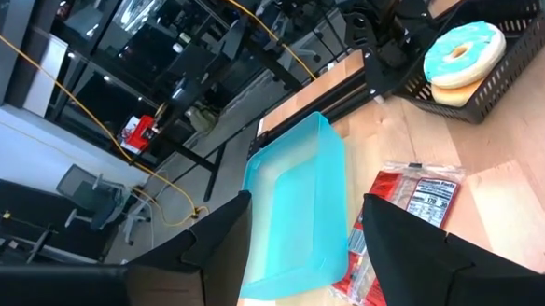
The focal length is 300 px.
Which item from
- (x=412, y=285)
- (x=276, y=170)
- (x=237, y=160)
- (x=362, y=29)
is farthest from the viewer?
(x=237, y=160)

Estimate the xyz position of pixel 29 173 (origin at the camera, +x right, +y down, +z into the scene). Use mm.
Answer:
(-3095, 256, 3862)

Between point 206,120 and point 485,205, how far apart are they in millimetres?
3778

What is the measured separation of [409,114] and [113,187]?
169.25 inches

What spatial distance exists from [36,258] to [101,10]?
2.620 m

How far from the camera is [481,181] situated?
30.3cm

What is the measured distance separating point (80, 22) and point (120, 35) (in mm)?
440

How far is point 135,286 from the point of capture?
0.119 ft

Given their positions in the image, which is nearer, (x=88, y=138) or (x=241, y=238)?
(x=241, y=238)

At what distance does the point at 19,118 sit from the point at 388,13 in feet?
15.957

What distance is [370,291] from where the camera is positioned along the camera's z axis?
316 mm

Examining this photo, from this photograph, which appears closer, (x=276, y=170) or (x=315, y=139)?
(x=315, y=139)

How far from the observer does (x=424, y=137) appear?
0.385 m

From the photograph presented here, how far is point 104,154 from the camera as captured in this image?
4373mm

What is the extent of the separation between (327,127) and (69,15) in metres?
4.045

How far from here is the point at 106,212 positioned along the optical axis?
3802mm

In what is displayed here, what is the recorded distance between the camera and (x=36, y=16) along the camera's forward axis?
319.6cm

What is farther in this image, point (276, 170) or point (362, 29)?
point (276, 170)

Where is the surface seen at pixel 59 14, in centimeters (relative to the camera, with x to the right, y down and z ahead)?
(-235.2, -152.9, 334.1)

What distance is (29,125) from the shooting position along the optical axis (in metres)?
3.921

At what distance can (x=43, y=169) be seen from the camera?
3.949 meters

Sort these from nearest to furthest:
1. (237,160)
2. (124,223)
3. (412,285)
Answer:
(412,285) → (237,160) → (124,223)

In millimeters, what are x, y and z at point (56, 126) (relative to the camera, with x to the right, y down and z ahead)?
(-2950, -363, 4139)
